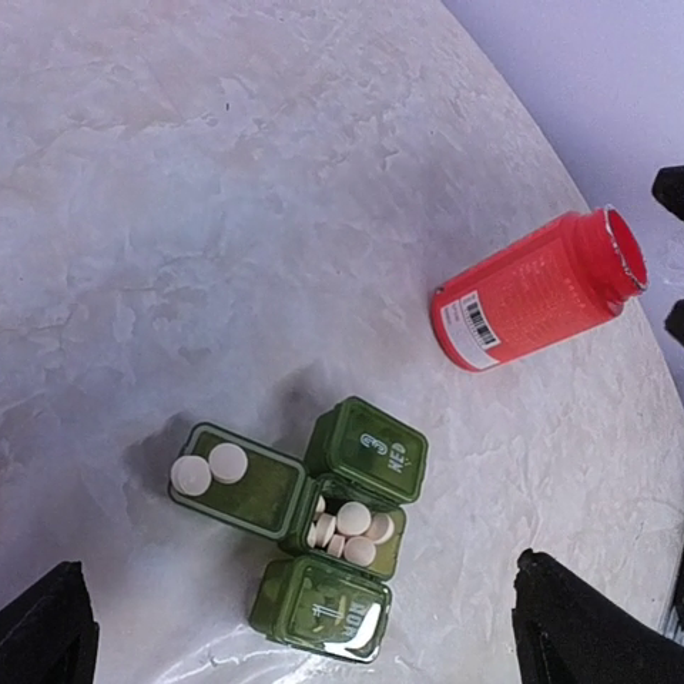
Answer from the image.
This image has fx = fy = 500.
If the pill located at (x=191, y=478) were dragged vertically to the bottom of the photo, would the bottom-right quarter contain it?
No.

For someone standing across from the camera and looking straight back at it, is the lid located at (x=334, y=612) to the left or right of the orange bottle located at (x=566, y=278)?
Right.

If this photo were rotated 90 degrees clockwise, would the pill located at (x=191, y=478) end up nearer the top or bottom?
Top.

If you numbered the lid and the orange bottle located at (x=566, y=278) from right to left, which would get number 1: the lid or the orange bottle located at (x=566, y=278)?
The orange bottle.

